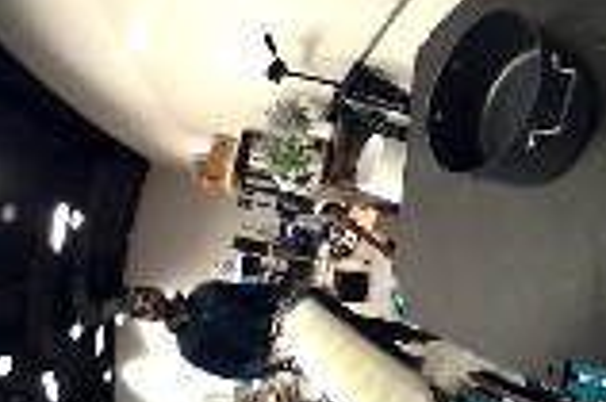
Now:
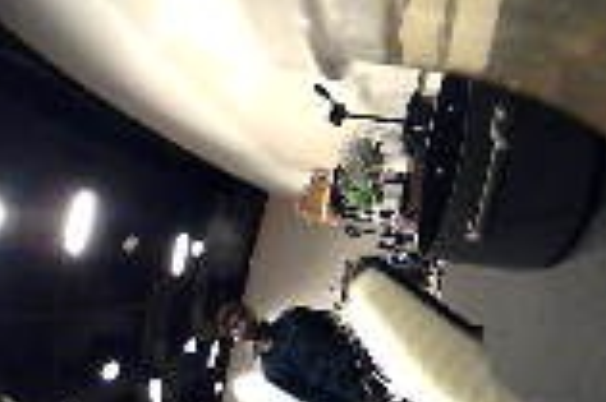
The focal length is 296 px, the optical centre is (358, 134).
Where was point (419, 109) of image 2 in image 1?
[358, 77]
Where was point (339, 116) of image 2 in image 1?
[279, 73]
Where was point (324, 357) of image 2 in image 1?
[248, 329]
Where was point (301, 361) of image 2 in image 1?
[223, 335]
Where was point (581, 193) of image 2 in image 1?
[585, 121]
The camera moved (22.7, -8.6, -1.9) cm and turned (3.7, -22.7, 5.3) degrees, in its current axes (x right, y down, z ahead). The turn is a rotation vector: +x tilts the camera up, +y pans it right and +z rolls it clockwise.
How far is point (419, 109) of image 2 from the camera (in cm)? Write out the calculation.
Same point in image 1: (358, 77)
Lens distortion: small
Corrected for the turn = (358, 77) rotated by (-3.7, 22.7, -5.3) degrees = (476, 88)
Disparity in x = 476 - 419 = 57 px
Pixels from centre = 476 - 358 = 118 px
Depth = (focal length * move right - pixels from centre * move ahead) / disparity = (296 * 22.7 - 118 * (-1.9)) / 57 = (6719.2 - (-224.2)) / 57 = 6943.4 / 57 = 121.8 cm
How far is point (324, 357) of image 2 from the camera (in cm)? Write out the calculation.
Same point in image 1: (248, 329)
Lens distortion: too large to triangulate
Estimated depth ~ 125.5 cm
